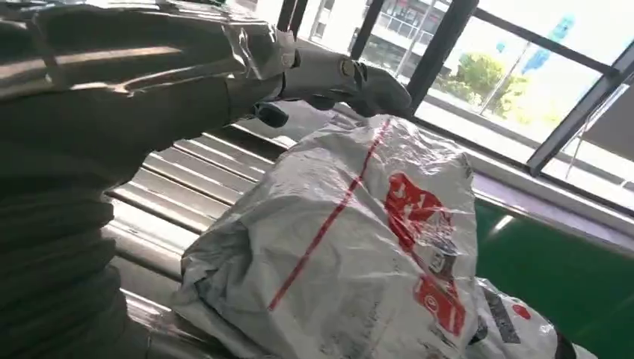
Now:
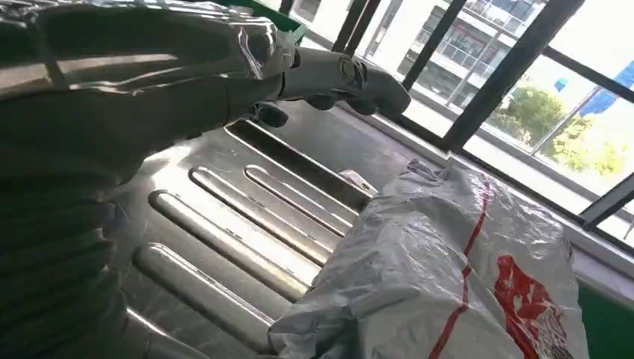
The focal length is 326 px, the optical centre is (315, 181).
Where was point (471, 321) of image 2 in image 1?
[349, 216]
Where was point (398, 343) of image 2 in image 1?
[281, 239]
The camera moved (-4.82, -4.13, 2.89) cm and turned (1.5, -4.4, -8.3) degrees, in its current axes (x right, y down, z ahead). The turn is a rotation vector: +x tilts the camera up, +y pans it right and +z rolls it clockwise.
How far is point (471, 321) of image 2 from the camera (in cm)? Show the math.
Match in image 1: (349, 216)
Lens distortion: small
Corrected for the turn = (349, 216) rotated by (-1.5, 4.4, 8.3) degrees = (368, 231)
Disparity in x = 368 − 471 = -103 px
Pixels from centre = 368 − 315 = 53 px
Depth = (focal length × move right − pixels from centre × move ahead) / disparity = (326 × (-4.82) − 53 × 2.89) / (-103) = (-1571.32 − 153.17) / (-103) = -1724.49 / (-103) = 16.7 cm
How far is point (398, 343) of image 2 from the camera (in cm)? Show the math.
Match in image 1: (281, 239)
Lens distortion: small
Corrected for the turn = (281, 239) rotated by (-1.5, 4.4, 8.3) degrees = (297, 244)
Disparity in x = 297 − 398 = -101 px
Pixels from centre = 297 − 315 = -18 px
Depth = (focal length × move right − pixels from centre × move ahead) / disparity = (326 × (-4.82) − (-18) × 2.89) / (-101) = (-1571.32 − (-52.02)) / (-101) = -1519.3 / (-101) = 15.0 cm
